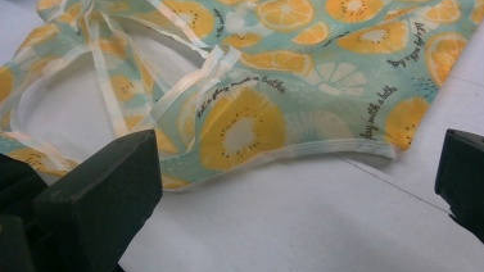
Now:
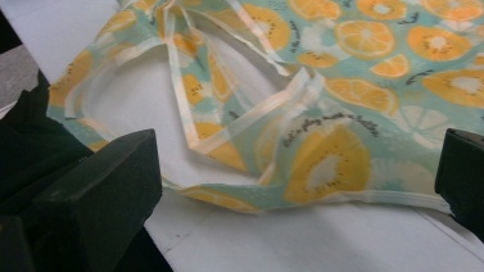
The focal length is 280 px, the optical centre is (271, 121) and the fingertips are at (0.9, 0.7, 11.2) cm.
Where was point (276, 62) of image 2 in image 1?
[201, 48]
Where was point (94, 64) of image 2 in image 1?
[17, 80]
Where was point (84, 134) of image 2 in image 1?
[4, 144]
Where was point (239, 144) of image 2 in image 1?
[164, 127]
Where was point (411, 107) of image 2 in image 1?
[325, 64]
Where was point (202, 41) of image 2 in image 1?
[126, 41]
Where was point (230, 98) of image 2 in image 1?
[154, 87]
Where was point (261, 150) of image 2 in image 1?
[184, 128]
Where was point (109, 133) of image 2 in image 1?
[37, 141]
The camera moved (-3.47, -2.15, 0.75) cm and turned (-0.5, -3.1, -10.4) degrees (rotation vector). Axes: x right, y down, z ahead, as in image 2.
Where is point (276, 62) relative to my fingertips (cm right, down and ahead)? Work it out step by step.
Same point in image 1: (201, 48)
Lens distortion: small
Corrected for the turn = (201, 48) rotated by (0.5, 3.1, 10.4) degrees = (231, 36)
Shift in x = 231 − 276 = -45 px
Pixels from centre = 231 − 271 = -40 px
Depth = (focal length × move right − pixels from centre × move ahead) ÷ shift = (280 × (-3.47) − (-40) × 0.75) ÷ (-45) = (-971.6 − (-30)) ÷ (-45) = -941.6 ÷ (-45) = 20.9 cm
Right of the camera = (x − centre x) × depth ÷ focal length = (276 − 271) × 20.9 ÷ 280 = 0.4 cm
Down from the camera = (y − centre y) × depth ÷ focal length = (62 − 121) × 20.9 ÷ 280 = -4.4 cm
From the fingertips = (right, down, depth) − fingertips = (0.4, -4.4, 20.9) − (0.9, 0.7, 11.2) = (-0.5, -5.1, 9.7) cm
Between the fingers? no
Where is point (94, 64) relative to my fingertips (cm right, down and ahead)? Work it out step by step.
Same point in image 1: (17, 80)
Lens distortion: small
Corrected for the turn = (17, 80) rotated by (0.5, 3.1, 10.4) degrees = (54, 37)
Shift in x = 54 − 94 = -40 px
Pixels from centre = 54 − 271 = -217 px
Depth = (focal length × move right − pixels from centre × move ahead) ÷ shift = (280 × (-3.47) − (-217) × 0.75) ÷ (-40) = (-971.6 − (-162.75)) ÷ (-40) = -808.85 ÷ (-40) = 20.2 cm
Right of the camera = (x − centre x) × depth ÷ focal length = (94 − 271) × 20.2 ÷ 280 = -12.8 cm
Down from the camera = (y − centre y) × depth ÷ focal length = (64 − 121) × 20.2 ÷ 280 = -4.1 cm
From the fingertips = (right, down, depth) − fingertips = (-12.8, -4.1, 20.2) − (0.9, 0.7, 11.2) = (-13.7, -4.8, 9.0) cm
Between the fingers? no
